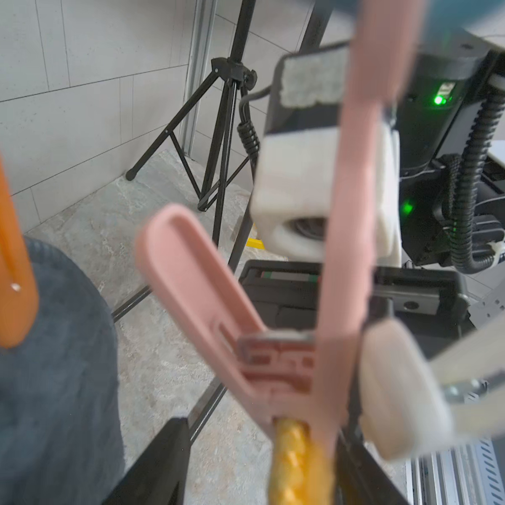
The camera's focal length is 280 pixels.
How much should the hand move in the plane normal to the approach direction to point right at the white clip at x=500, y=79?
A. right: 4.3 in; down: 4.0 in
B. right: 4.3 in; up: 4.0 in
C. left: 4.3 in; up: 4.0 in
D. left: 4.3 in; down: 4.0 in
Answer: B. right: 4.3 in; up: 4.0 in
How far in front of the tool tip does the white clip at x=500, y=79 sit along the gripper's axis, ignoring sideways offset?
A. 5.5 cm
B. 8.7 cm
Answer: B. 8.7 cm
